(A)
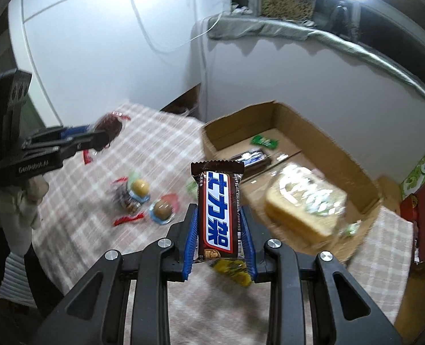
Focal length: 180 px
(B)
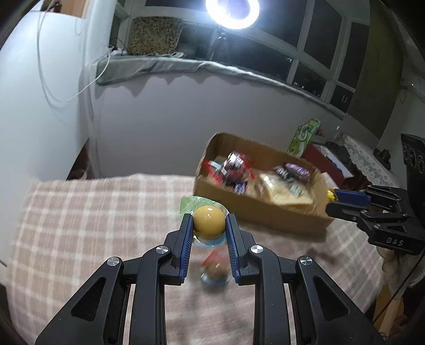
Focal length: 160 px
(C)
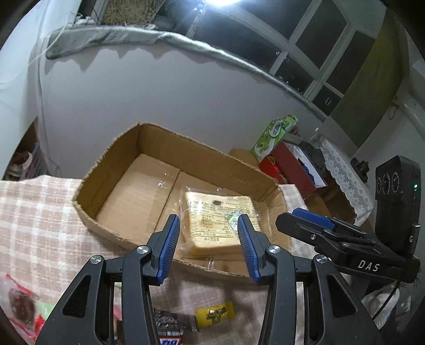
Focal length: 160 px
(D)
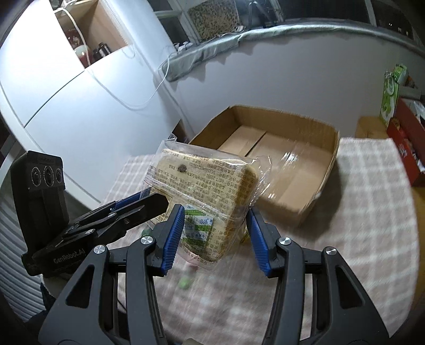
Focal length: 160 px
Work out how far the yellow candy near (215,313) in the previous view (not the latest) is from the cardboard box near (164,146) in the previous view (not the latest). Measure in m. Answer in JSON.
{"result_m": 0.251}
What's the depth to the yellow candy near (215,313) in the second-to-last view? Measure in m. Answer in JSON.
{"result_m": 0.144}
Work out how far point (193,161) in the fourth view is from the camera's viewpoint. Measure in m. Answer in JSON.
{"result_m": 0.136}
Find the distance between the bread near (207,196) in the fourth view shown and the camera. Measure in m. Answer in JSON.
{"result_m": 0.115}
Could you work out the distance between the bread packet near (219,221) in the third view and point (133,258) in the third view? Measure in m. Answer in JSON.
{"result_m": 0.140}
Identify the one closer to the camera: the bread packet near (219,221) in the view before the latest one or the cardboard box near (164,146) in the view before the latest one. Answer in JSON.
{"result": "bread packet"}
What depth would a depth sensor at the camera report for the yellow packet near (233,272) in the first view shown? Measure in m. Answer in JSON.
{"result_m": 0.184}
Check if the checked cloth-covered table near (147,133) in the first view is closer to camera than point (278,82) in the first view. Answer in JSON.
{"result": true}
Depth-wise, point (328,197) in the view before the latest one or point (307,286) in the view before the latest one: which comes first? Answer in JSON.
{"result": "point (307,286) in the view before the latest one"}
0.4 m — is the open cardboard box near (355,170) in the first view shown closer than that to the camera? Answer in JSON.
{"result": true}
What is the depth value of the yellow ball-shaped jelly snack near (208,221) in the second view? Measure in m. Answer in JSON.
{"result_m": 0.117}
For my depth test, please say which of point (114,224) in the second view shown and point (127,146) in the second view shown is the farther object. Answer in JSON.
{"result": "point (127,146) in the second view shown"}
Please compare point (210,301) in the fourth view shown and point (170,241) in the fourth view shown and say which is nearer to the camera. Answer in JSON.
{"result": "point (170,241) in the fourth view shown"}
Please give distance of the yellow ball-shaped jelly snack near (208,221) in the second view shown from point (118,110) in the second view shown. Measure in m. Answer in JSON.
{"result_m": 0.633}
